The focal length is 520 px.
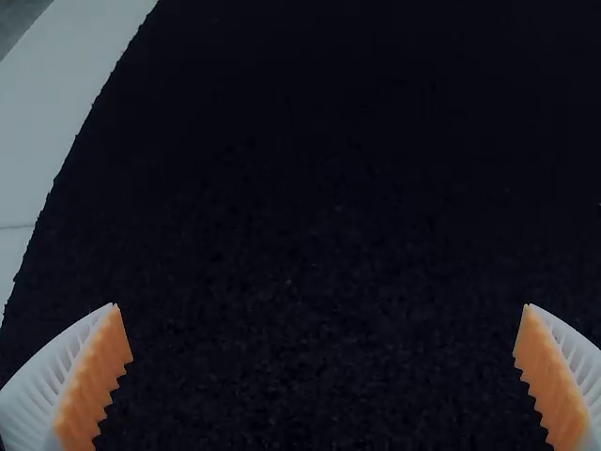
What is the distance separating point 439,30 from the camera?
36.9 centimetres

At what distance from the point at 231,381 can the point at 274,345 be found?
0.024 metres

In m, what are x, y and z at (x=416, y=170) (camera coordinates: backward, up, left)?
(-0.270, 0.034, -0.047)

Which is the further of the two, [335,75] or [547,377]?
[335,75]

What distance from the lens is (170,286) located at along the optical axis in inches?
9.07

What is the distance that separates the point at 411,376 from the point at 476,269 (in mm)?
62

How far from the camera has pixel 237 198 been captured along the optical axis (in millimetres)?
263

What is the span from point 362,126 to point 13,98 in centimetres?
32.8

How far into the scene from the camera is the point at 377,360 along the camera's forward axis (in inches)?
8.03

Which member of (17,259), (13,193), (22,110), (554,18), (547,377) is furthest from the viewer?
(554,18)

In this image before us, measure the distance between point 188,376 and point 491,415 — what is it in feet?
0.409

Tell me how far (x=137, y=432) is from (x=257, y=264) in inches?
3.80

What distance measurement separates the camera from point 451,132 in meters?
0.289

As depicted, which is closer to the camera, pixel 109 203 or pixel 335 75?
pixel 109 203

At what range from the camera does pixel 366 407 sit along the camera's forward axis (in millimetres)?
191

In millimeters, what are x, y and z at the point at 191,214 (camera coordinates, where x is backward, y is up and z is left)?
(-258, 10, 70)

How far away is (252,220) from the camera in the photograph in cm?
25.4

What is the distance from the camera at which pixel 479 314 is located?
0.214 meters

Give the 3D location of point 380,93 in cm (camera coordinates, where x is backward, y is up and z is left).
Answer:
(-31.5, 8.9, -3.3)

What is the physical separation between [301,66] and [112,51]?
193 mm

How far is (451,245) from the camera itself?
0.783 feet

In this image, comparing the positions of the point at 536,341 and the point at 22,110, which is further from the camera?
the point at 22,110

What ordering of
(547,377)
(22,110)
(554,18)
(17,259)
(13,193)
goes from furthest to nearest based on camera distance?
(554,18), (22,110), (13,193), (17,259), (547,377)
